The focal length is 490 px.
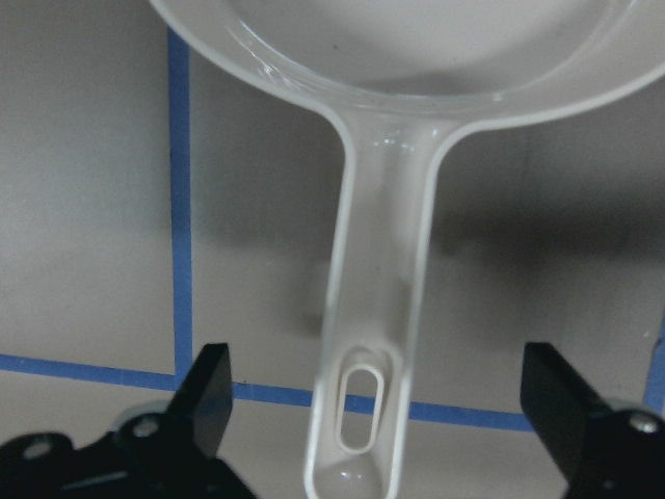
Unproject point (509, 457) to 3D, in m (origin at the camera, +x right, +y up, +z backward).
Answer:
(0.087, -0.109, -0.250)

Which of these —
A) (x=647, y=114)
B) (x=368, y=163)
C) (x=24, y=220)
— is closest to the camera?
(x=368, y=163)

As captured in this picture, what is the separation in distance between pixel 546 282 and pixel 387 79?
0.389 feet

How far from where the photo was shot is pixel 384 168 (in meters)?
0.168

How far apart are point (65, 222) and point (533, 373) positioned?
0.220m

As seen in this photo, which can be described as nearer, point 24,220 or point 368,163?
point 368,163

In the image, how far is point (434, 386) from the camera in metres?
0.244

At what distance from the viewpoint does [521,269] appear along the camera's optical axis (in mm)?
228

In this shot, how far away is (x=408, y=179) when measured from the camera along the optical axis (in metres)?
0.171

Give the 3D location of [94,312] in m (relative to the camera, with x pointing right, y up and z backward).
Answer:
(-0.126, -0.033, -0.248)

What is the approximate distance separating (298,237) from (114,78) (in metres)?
0.110

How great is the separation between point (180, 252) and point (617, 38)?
212 mm

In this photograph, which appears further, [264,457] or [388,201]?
[264,457]

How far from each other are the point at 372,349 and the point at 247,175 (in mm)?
103

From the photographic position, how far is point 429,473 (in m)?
0.256

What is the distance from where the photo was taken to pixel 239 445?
25.9cm

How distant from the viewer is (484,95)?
8.28 inches

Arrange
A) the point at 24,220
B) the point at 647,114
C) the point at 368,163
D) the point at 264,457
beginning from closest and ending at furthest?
1. the point at 368,163
2. the point at 647,114
3. the point at 24,220
4. the point at 264,457

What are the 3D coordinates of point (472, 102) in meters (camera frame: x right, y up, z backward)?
(0.055, 0.061, -0.204)

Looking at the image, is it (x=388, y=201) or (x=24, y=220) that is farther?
(x=24, y=220)

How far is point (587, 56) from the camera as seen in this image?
0.653 feet

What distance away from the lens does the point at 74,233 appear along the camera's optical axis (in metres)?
0.239

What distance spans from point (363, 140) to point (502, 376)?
0.144 m
